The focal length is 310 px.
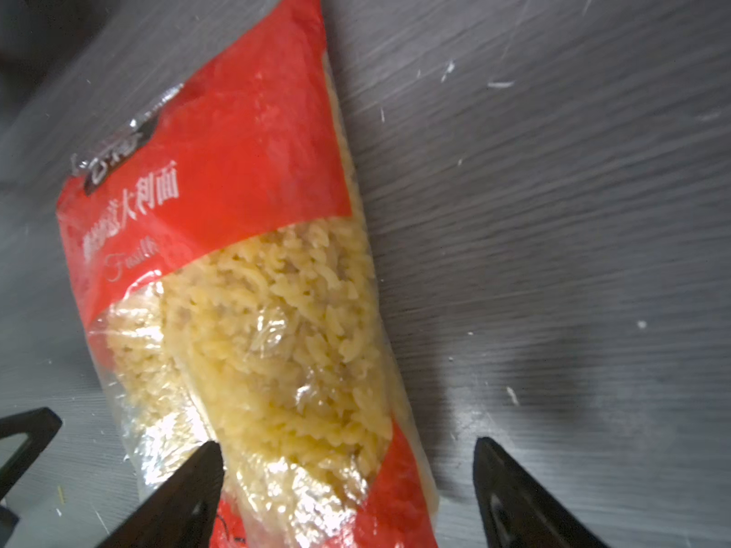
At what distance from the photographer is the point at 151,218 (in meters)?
0.11

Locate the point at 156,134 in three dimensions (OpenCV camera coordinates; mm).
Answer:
(-82, -51, 116)

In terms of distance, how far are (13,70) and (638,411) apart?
0.44 meters

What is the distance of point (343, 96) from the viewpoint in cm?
12.3

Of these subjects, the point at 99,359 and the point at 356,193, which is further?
the point at 99,359

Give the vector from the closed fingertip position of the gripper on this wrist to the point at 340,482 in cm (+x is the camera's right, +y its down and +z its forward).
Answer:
(-0.2, 1.0, 0.1)

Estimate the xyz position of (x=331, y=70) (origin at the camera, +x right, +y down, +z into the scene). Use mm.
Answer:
(-14, -77, 123)

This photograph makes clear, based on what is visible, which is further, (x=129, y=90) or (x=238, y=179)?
(x=129, y=90)

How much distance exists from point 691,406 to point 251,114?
158 millimetres

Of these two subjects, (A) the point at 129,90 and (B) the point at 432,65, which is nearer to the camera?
(B) the point at 432,65

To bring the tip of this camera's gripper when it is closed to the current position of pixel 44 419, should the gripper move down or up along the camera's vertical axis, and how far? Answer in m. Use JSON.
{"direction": "down", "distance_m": 0.031}

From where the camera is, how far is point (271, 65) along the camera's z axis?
4.16 inches

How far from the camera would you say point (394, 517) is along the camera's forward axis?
96 millimetres

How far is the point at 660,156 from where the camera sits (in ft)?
0.29

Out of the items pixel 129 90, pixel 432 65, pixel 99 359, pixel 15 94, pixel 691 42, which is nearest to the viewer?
pixel 691 42

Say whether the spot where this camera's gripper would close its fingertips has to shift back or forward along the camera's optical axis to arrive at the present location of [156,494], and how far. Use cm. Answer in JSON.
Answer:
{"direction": "back", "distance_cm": 2.7}

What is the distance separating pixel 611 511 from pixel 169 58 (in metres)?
0.26

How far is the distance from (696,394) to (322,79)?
0.476ft

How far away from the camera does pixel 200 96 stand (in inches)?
4.46

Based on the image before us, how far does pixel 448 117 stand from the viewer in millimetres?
108

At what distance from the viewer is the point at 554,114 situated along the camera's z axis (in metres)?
0.10

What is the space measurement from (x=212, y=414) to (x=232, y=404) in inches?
0.43

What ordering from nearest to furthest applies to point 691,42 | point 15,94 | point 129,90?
point 691,42, point 129,90, point 15,94

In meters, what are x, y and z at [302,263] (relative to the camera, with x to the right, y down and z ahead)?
(-0.021, -0.003, 0.100)

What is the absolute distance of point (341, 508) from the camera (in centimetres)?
9.5

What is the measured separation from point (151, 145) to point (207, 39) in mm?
70

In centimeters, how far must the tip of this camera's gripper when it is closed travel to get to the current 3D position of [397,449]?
1.8
